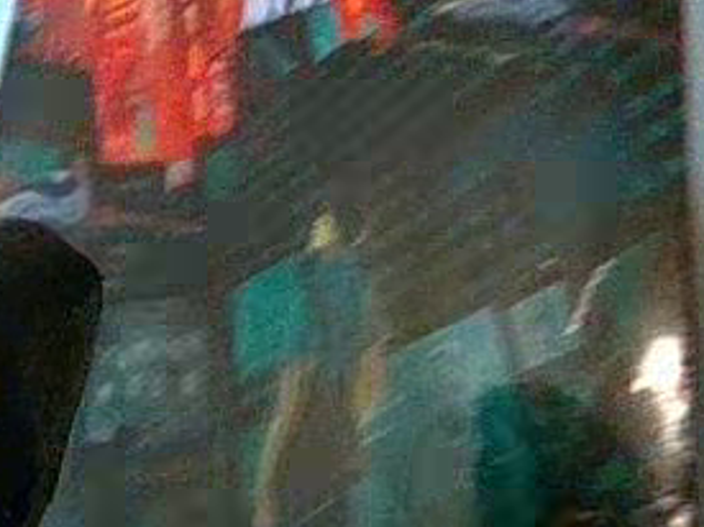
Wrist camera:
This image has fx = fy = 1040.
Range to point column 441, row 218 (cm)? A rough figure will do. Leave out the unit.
13

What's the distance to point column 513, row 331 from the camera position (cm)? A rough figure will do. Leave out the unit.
12

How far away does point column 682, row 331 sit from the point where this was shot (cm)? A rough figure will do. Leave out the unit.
11

